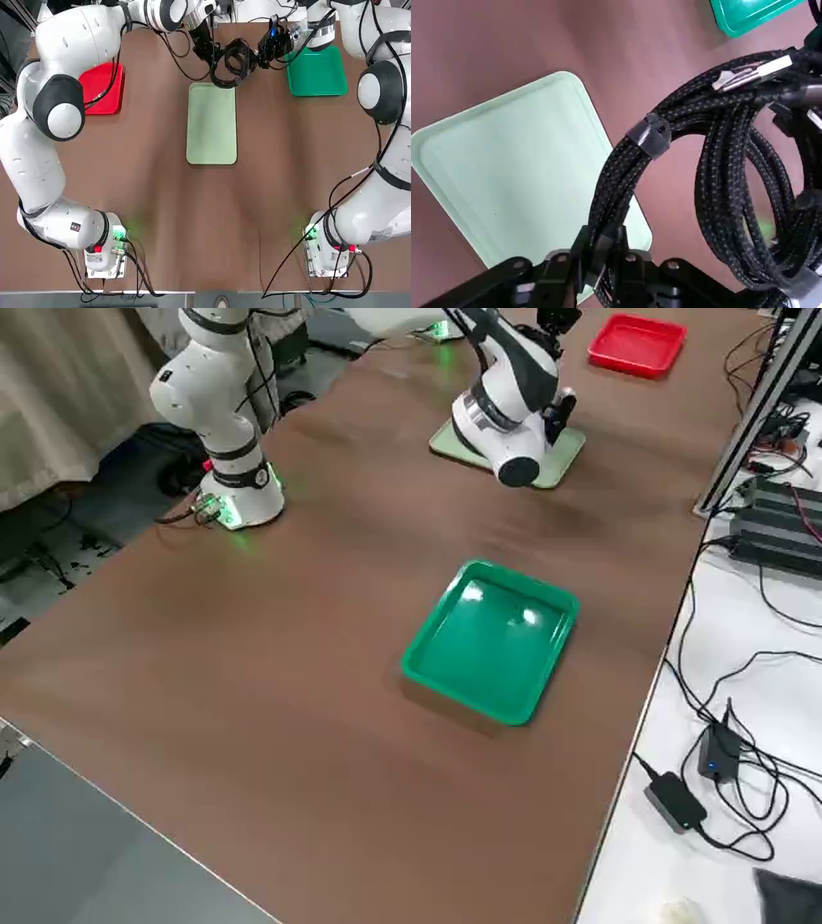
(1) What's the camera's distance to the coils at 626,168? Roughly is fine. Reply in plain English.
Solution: The coils at 626,168 sits 12 cm from the camera.
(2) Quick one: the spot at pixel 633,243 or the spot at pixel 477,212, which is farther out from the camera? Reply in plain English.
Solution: Of the spot at pixel 477,212 and the spot at pixel 633,243, the one with the larger depth is the spot at pixel 633,243.
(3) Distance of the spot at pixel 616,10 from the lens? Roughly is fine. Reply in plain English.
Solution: The range from the camera to the spot at pixel 616,10 is 42 cm.
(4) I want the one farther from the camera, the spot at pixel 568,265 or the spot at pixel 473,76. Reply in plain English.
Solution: Looking at the spot at pixel 568,265 and the spot at pixel 473,76, the one further back is the spot at pixel 473,76.
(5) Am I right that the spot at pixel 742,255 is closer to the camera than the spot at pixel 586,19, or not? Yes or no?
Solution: Yes
